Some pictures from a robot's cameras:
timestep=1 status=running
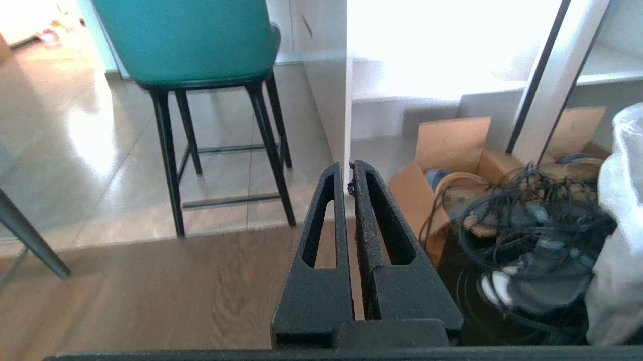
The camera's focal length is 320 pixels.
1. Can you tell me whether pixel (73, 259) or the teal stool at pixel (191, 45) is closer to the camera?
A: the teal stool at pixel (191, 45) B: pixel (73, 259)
A: the teal stool at pixel (191, 45)
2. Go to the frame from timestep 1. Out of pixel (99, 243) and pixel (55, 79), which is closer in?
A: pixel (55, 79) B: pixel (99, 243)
B: pixel (99, 243)
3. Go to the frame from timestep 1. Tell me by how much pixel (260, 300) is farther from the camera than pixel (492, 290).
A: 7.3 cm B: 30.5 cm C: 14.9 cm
B: 30.5 cm
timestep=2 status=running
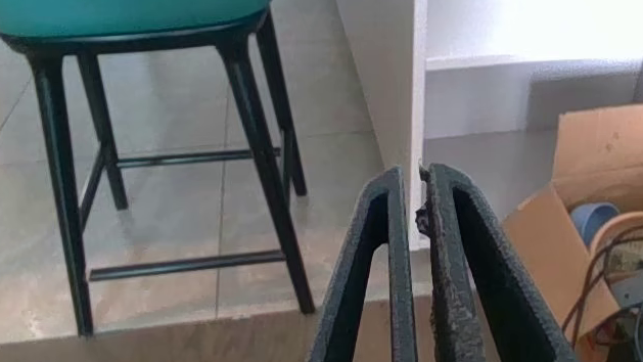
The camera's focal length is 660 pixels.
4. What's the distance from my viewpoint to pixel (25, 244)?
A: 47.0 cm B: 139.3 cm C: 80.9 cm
B: 139.3 cm
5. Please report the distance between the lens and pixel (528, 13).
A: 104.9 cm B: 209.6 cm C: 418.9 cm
A: 104.9 cm
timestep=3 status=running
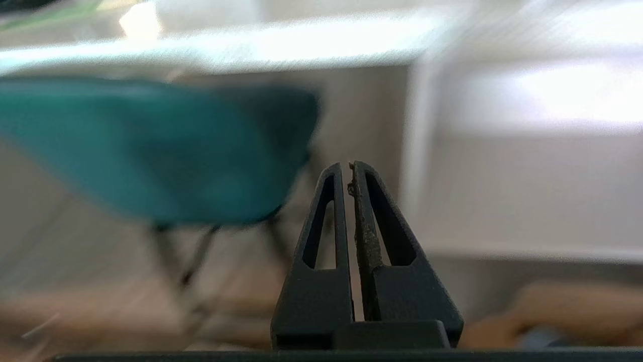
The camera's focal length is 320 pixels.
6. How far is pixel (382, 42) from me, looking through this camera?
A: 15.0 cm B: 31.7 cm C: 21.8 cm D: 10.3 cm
B: 31.7 cm
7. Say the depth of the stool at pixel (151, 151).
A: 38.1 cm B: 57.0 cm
A: 38.1 cm
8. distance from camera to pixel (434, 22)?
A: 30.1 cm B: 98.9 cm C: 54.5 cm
A: 30.1 cm
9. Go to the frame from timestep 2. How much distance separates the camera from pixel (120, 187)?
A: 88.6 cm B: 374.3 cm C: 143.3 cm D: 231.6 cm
C: 143.3 cm
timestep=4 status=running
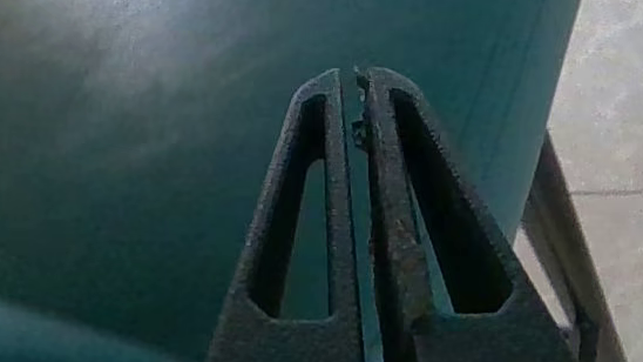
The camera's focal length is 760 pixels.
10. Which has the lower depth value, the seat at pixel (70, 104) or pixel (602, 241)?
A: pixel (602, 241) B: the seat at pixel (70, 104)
B: the seat at pixel (70, 104)
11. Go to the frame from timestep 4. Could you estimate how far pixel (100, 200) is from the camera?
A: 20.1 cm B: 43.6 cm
A: 20.1 cm
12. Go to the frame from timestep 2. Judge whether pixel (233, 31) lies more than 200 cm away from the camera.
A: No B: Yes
A: No
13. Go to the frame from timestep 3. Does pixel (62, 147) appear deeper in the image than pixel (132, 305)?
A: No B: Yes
A: No
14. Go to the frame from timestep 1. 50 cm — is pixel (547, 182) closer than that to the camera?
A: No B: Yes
A: No
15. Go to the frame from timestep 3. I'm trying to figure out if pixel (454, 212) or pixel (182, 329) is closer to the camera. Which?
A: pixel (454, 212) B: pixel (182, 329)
A: pixel (454, 212)
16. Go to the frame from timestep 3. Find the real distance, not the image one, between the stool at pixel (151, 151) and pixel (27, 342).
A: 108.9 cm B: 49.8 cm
A: 108.9 cm
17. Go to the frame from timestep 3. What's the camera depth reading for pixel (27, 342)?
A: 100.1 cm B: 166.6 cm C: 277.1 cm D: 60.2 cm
A: 100.1 cm
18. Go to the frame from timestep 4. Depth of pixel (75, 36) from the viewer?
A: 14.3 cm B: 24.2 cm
B: 24.2 cm
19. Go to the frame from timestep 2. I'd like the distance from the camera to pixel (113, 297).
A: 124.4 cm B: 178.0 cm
A: 124.4 cm
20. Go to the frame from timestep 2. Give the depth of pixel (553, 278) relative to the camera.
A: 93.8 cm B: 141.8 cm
A: 93.8 cm
